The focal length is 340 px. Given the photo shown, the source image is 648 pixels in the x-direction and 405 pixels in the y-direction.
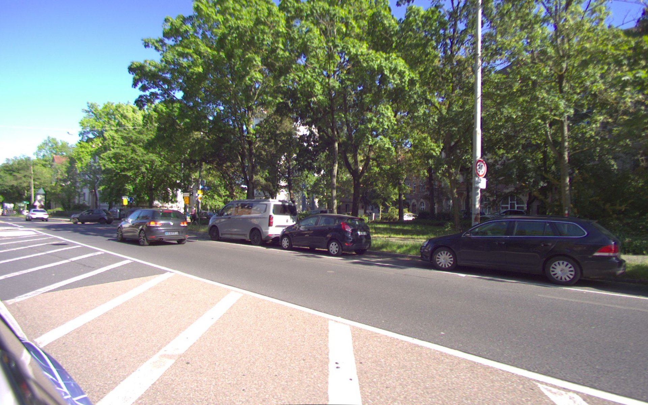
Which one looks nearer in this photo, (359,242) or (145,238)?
(359,242)

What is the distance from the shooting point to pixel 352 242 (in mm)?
11365

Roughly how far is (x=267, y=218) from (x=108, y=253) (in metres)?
5.92

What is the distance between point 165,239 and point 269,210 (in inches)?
164

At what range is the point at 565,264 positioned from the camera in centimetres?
720

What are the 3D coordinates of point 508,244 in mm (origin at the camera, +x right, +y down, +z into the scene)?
(4458, 993, 7910)

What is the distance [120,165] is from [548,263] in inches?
1621

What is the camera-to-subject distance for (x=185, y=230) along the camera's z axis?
13.1 m

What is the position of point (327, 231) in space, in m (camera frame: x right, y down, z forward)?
(0.29, 0.99, 11.65)

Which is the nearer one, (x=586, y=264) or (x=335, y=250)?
(x=586, y=264)

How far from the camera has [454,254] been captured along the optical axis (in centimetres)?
881

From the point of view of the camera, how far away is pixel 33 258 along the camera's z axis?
948cm

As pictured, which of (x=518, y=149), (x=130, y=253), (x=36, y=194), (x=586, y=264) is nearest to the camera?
(x=586, y=264)

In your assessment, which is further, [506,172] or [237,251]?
[506,172]

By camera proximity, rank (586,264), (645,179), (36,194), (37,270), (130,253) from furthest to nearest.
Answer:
(36,194) → (645,179) → (130,253) → (37,270) → (586,264)

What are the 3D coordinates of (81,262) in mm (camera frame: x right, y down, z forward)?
(-6156, 1529, 8743)

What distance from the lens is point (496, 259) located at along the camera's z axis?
8.13 metres

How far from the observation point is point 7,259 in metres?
9.30

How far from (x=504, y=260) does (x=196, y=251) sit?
902cm

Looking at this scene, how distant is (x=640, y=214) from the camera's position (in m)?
13.0

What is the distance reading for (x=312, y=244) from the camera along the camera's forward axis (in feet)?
40.3

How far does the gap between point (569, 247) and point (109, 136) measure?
175ft

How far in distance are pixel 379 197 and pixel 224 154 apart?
28.3 meters
